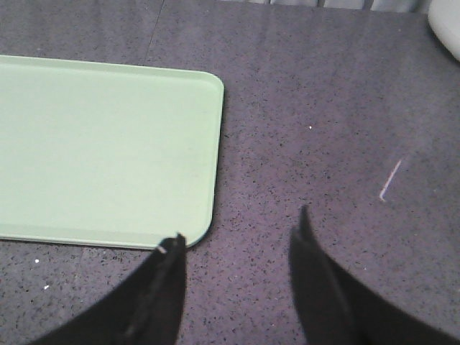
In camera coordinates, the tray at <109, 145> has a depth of 39.2cm.
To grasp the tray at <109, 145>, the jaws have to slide left.
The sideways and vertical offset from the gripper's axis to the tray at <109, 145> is 13.6cm to the left and 4.8cm down.
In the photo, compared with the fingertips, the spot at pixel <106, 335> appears lower.
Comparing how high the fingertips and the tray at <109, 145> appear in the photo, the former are lower.
